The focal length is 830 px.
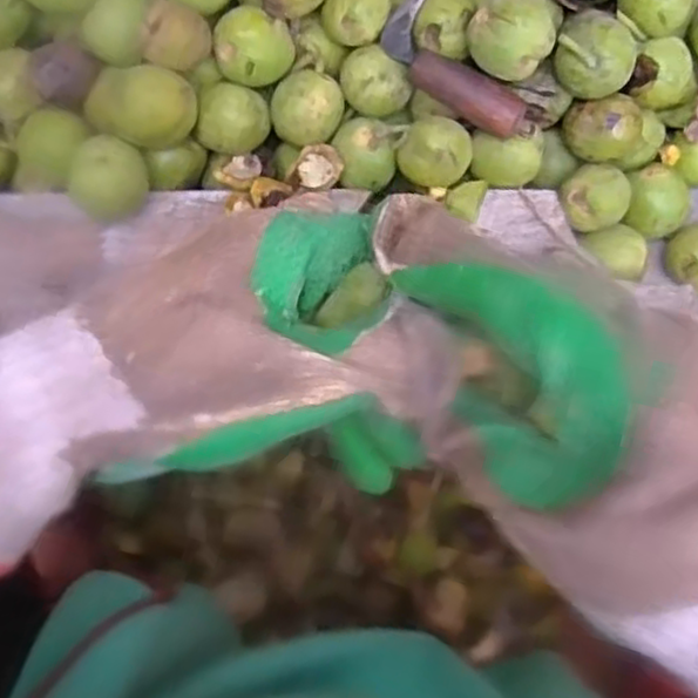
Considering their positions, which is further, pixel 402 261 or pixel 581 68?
pixel 581 68

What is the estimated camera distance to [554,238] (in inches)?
19.20

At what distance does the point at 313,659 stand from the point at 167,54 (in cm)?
35.2

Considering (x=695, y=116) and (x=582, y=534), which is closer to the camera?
(x=582, y=534)

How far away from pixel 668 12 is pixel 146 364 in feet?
1.231

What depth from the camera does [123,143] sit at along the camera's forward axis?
1.494ft

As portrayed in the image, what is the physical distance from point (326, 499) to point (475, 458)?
1.390 feet

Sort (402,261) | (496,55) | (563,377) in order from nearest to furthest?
(563,377)
(402,261)
(496,55)

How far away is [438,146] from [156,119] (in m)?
0.158

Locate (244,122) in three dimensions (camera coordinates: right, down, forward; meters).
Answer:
(-0.060, -0.131, 0.476)

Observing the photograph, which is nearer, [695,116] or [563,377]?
[563,377]

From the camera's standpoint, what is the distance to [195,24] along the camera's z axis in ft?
1.486

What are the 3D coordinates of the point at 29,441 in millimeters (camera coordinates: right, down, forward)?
(-86, 25, 232)

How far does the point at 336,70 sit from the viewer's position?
49.6 cm

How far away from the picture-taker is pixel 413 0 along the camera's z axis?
0.466m

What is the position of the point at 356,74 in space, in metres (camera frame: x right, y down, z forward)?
(0.004, -0.160, 0.474)

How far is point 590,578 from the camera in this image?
22.5cm

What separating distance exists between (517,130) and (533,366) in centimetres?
27.6

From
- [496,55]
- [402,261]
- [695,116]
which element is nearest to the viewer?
[402,261]

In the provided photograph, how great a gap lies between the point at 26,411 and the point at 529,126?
0.336m

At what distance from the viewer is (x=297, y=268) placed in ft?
0.814

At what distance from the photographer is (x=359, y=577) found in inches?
25.51

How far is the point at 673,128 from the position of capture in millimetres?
517
